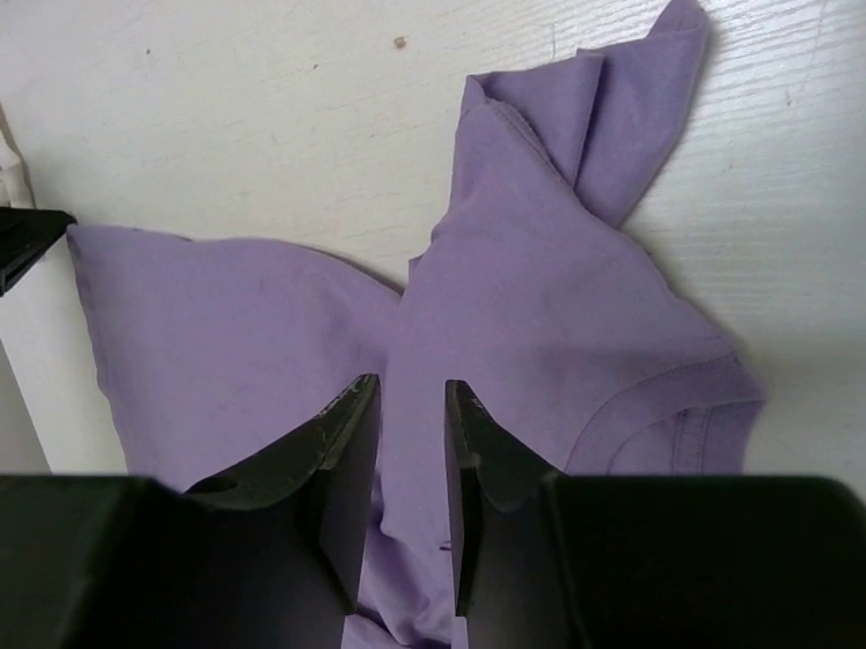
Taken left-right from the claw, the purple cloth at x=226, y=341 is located 15.1 cm to the left.
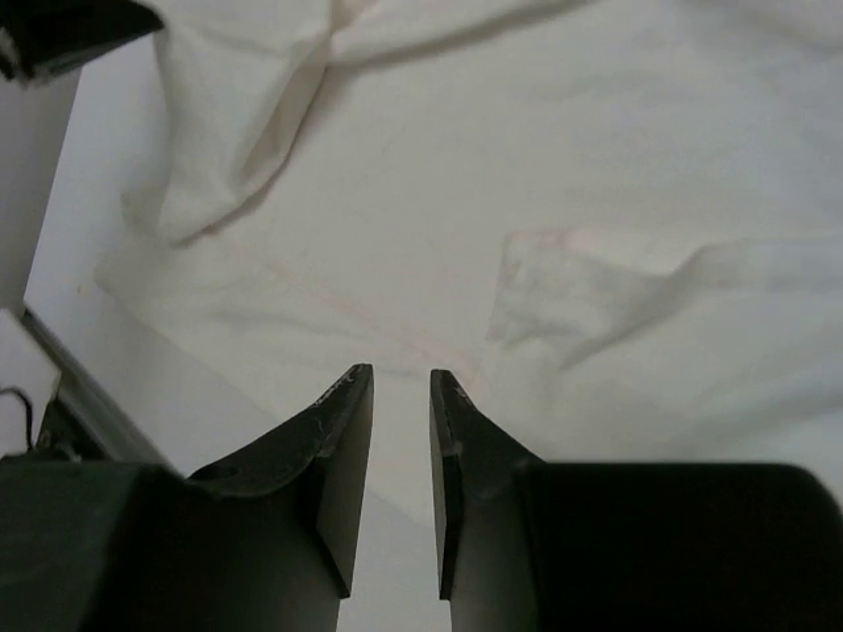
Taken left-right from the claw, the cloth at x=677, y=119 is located 12.4 cm to the right.
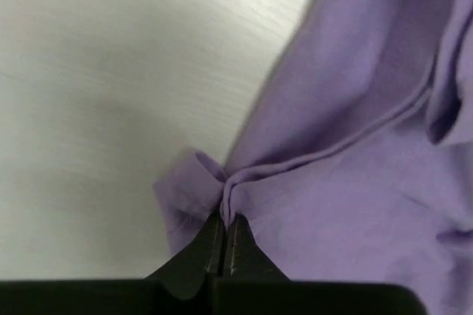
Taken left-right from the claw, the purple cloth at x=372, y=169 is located 6.5 cm to the right.
